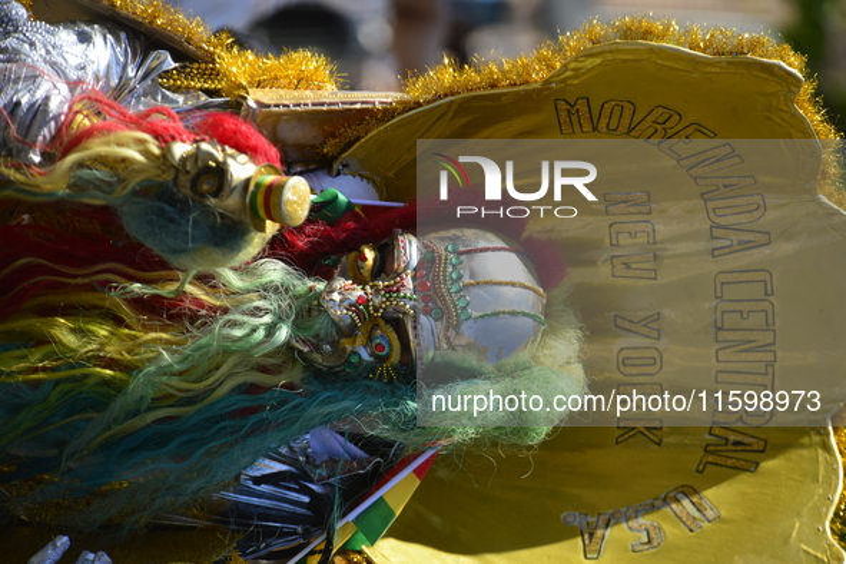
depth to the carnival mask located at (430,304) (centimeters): 115.9
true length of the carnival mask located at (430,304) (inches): 11.8
